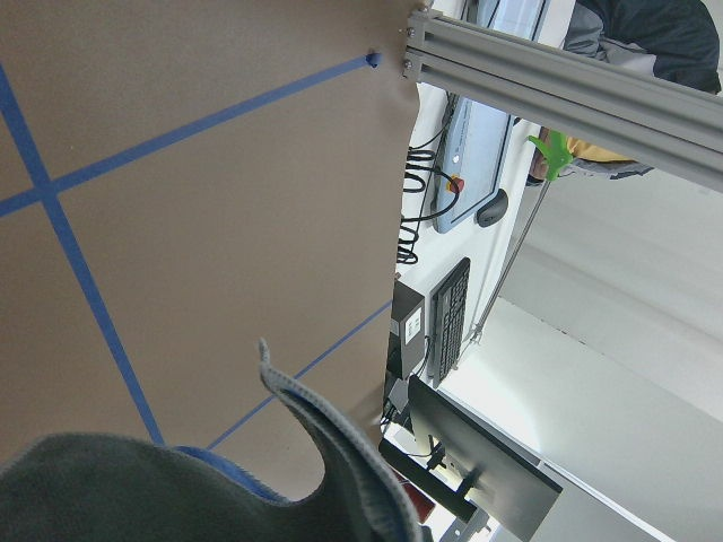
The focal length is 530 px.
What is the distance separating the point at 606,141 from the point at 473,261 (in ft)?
2.951

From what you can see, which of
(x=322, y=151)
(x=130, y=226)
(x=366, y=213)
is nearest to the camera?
(x=130, y=226)

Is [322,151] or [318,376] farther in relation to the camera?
[318,376]

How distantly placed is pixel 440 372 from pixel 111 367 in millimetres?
1163

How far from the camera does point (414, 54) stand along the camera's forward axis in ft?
1.785

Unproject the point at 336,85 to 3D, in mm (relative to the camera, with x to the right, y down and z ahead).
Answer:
(-25, -181, 503)

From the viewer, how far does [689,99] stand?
1.335 feet

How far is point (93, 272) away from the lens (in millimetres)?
398

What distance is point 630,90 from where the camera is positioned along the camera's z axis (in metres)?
0.429

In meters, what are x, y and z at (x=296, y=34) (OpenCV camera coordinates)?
(-0.055, -0.200, 0.437)

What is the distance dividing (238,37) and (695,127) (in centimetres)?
35.9

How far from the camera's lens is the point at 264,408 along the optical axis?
697mm

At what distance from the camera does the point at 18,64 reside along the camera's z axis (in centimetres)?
29.6

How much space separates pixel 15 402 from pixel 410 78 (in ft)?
1.550

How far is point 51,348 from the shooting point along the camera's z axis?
40.1 centimetres

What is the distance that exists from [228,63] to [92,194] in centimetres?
14.1

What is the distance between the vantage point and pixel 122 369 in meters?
0.468

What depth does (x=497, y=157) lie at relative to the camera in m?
1.078

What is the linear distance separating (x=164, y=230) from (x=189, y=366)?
0.552 feet

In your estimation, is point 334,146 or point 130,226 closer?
point 130,226

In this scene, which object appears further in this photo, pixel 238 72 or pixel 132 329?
pixel 132 329

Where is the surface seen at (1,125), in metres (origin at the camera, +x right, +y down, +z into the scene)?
(-0.210, -0.086, 0.304)

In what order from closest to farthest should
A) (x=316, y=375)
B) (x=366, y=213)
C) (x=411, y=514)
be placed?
(x=411, y=514)
(x=366, y=213)
(x=316, y=375)
